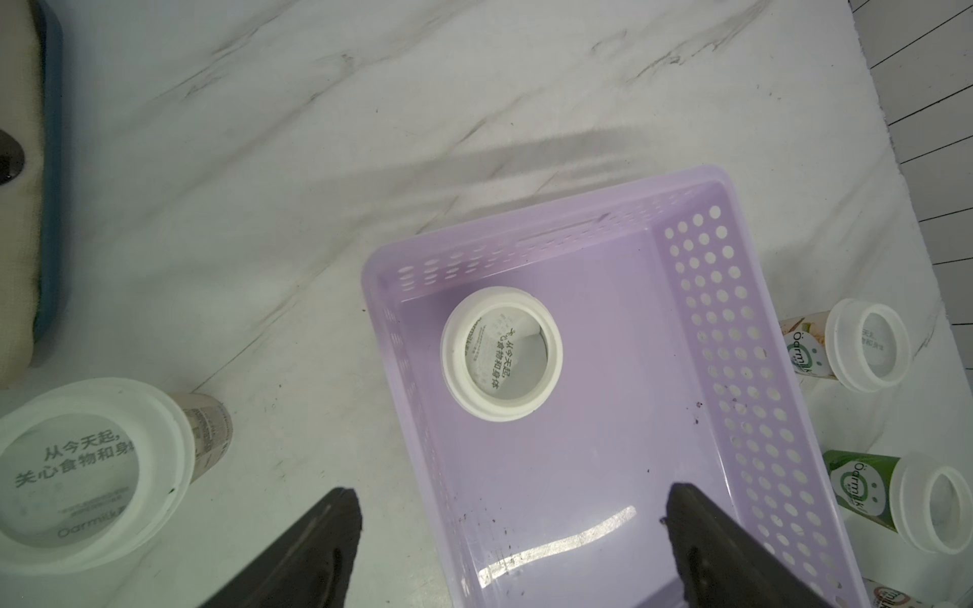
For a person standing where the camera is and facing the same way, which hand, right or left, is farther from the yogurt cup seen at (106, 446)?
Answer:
right
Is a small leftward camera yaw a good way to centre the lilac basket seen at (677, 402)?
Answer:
no
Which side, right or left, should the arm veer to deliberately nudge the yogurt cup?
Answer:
left
